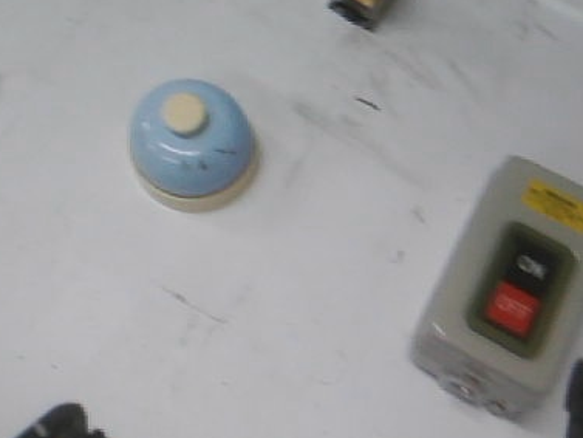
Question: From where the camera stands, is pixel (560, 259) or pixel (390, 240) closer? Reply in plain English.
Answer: Pixel (560, 259).

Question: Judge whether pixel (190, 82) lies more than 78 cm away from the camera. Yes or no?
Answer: no

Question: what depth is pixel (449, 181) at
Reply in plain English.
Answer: Roughly 39.0 cm.

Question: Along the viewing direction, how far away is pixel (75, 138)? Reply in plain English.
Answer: About 39.2 cm from the camera.

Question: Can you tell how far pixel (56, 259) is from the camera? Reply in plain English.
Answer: Close to 36.6 cm.

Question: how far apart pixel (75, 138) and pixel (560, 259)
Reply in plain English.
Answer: 24.1 cm

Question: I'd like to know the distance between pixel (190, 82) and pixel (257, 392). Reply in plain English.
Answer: 14.9 cm or so.

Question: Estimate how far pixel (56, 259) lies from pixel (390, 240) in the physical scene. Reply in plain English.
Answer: Roughly 16.1 cm.

